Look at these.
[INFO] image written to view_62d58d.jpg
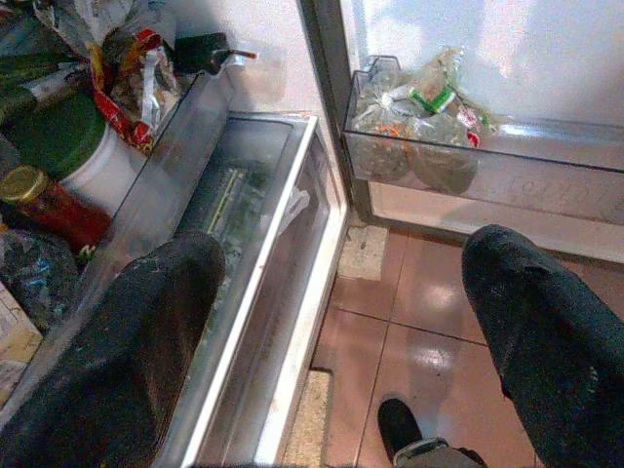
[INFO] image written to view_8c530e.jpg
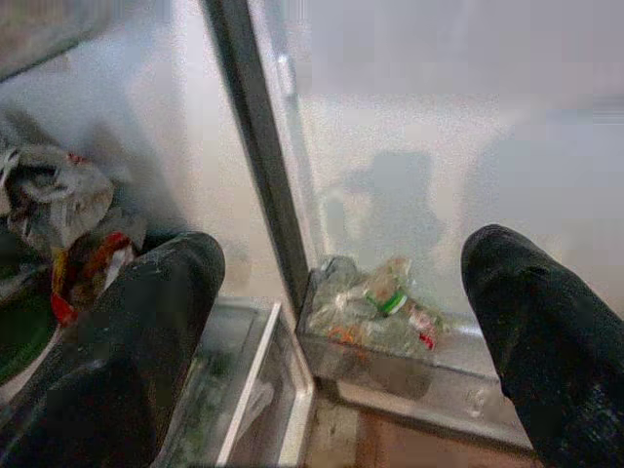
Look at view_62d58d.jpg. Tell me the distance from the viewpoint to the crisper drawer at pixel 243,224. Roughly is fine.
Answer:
Somewhere near 530 mm.
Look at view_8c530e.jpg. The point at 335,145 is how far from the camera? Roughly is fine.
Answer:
384 mm or so.
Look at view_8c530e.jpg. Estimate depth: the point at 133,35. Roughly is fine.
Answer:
Estimated at 354 mm.
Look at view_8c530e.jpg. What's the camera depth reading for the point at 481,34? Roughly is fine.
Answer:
Around 284 mm.
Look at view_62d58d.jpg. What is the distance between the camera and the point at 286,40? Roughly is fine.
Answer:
About 461 mm from the camera.
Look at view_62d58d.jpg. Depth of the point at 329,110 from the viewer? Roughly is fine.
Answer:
About 558 mm.
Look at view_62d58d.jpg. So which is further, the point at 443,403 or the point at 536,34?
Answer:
The more distant is the point at 443,403.
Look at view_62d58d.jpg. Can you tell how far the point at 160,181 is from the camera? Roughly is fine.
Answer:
The camera is 461 mm from the point at 160,181.
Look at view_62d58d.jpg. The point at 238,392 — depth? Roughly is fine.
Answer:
The depth is 491 mm.
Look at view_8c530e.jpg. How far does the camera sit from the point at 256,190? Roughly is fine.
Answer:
448 mm.
